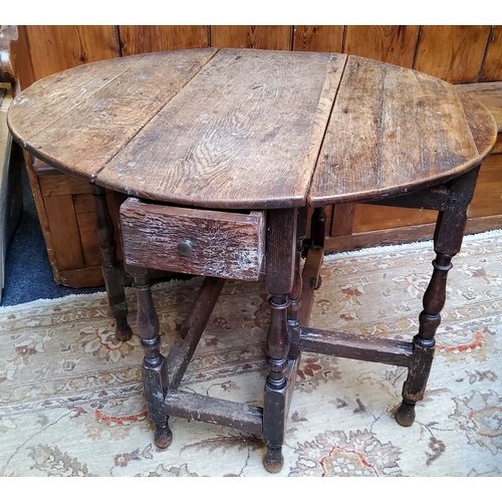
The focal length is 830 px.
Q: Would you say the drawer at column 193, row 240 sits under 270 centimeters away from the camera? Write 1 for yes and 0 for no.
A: 1
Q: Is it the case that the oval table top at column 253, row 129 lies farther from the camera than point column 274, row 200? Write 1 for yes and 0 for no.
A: 1
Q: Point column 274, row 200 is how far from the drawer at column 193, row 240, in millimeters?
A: Estimated: 182 millimeters.
